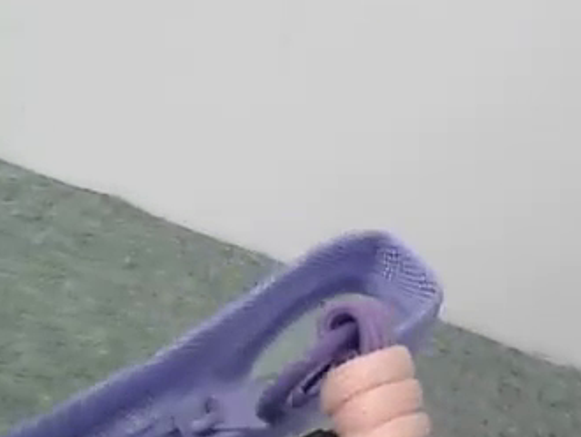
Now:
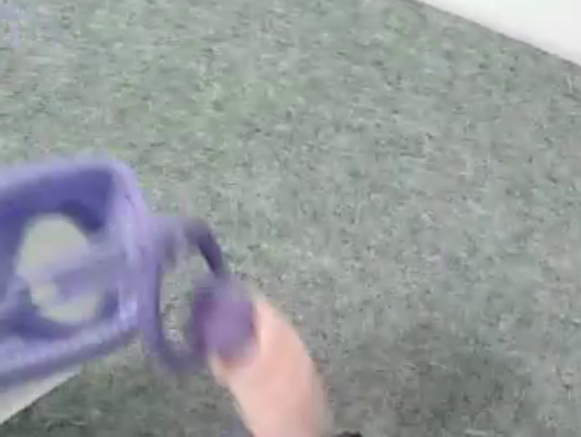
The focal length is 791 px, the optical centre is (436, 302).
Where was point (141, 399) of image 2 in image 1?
out of view
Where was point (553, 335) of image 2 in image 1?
out of view
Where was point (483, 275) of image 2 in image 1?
out of view
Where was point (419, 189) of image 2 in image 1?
out of view
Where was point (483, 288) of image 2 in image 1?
out of view
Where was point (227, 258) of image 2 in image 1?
out of view
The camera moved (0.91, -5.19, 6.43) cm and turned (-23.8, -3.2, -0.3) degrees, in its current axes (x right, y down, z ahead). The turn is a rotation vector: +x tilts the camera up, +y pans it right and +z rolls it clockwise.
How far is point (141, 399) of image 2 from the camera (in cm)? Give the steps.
In image 1: out of view, so can't triangulate
Depth ≈ 29.3 cm
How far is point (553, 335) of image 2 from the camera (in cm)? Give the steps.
In image 1: out of view, so can't triangulate
Depth ≈ 33.2 cm
